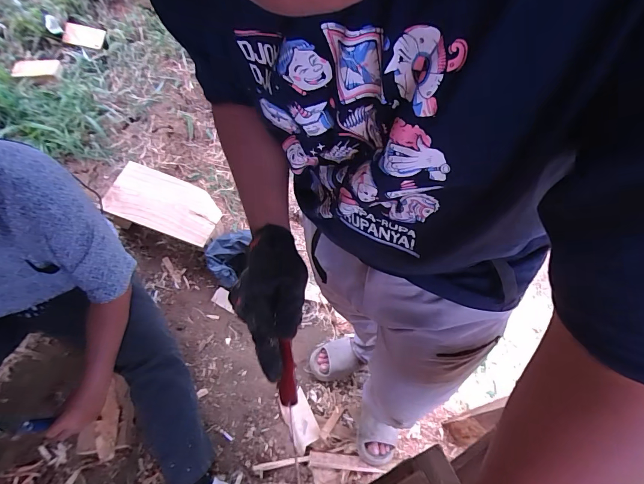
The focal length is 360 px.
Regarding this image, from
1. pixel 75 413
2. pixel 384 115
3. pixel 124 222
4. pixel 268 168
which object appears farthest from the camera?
pixel 124 222

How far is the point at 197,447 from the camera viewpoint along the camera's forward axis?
2.905ft

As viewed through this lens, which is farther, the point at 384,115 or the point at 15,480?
the point at 15,480

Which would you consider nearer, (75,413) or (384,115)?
(384,115)

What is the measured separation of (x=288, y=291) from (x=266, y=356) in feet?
0.230

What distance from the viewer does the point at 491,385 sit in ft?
4.547

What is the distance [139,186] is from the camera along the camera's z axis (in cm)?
116.6

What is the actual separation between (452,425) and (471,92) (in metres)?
1.154

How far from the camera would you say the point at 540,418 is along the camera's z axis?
0.773 ft

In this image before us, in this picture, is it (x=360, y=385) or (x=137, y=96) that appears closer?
(x=360, y=385)

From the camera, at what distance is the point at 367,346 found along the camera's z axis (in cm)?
115.2

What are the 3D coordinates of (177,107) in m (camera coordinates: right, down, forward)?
(-0.568, -0.532, 1.413)

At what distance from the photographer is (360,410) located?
117.7 centimetres

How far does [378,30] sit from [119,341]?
3.003 feet

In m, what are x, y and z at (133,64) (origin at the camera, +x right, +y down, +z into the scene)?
(-0.745, -0.703, 1.422)

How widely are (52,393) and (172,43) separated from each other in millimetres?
1308

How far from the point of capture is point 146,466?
95.6cm

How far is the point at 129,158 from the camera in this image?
51.51 inches

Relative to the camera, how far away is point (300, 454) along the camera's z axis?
1.024m

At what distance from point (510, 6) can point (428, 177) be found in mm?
110

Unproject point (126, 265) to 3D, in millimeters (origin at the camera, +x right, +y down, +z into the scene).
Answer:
(-461, 55, 853)

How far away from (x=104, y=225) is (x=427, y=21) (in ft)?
2.715

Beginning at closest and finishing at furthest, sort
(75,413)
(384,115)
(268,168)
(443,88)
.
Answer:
(443,88), (384,115), (268,168), (75,413)
